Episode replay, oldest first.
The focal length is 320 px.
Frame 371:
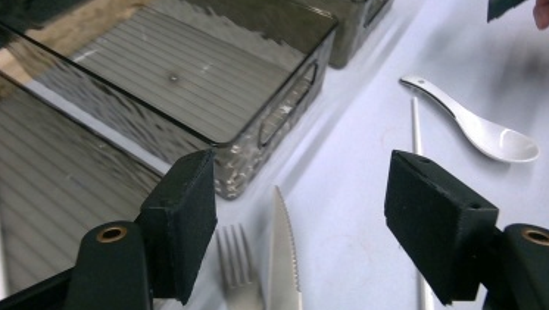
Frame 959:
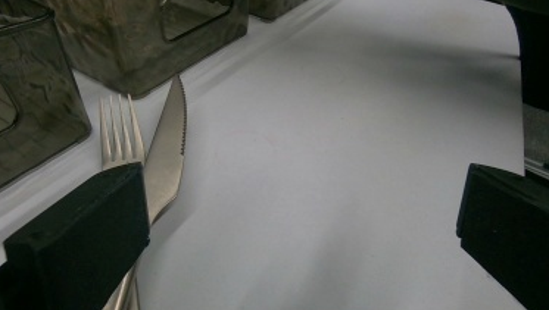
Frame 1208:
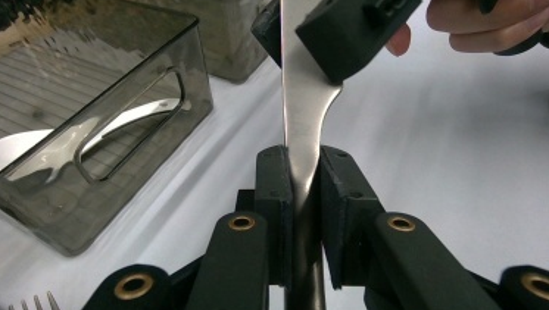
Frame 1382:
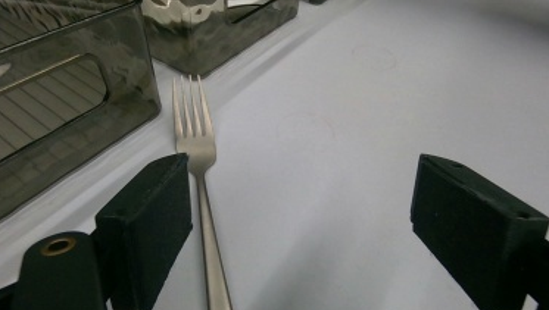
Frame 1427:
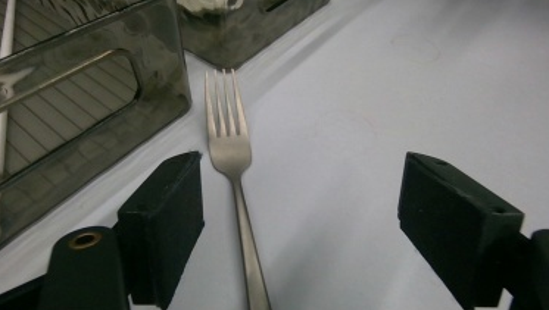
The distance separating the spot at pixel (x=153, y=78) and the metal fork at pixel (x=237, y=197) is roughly 3.0 inches.
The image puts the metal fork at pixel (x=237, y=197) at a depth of 6.5 inches.
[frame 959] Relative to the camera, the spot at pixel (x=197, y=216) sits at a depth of 6.8 inches.
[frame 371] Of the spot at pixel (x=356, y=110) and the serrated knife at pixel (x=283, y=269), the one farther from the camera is the spot at pixel (x=356, y=110).
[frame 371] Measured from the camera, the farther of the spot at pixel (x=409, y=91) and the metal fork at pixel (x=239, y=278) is the spot at pixel (x=409, y=91).
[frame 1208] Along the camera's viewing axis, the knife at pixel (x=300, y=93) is 3.9 inches out.
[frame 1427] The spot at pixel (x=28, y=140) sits 7.0 inches from the camera.
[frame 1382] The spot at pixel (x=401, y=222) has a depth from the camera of 7.0 inches.
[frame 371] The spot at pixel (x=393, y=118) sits 11.8 inches from the camera.
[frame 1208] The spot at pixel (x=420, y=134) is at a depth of 9.6 inches.
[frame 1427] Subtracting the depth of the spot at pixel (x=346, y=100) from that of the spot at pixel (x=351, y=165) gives -1.3 inches.
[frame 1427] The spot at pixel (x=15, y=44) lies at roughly 9.1 inches from the camera.
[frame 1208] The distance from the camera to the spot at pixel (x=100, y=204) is 7.3 inches.
